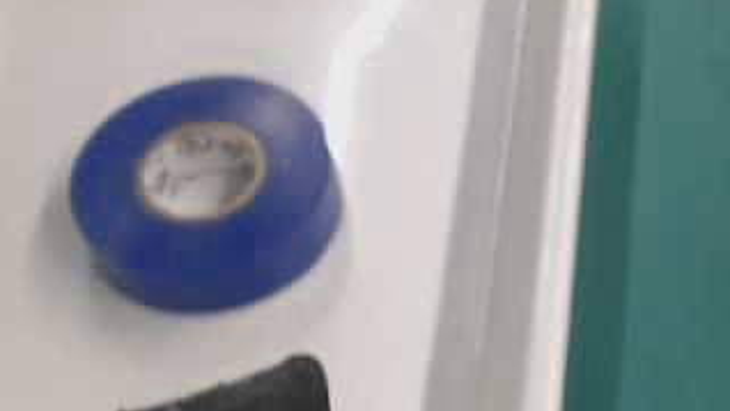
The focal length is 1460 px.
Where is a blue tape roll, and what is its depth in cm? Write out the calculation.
Location: (205, 194)
Edges: (83, 231), (332, 158)
Size in pixels = √((332 − 83)² + (231 − 158)²) = 259 px
Real size ≈ 7.2 cm
Distance = focal length × real size / size in pixels = 1460 × 7.2 / 259 = 40.6 cm
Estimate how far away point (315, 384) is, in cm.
16.4
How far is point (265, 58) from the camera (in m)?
0.474
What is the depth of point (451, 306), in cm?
41.5
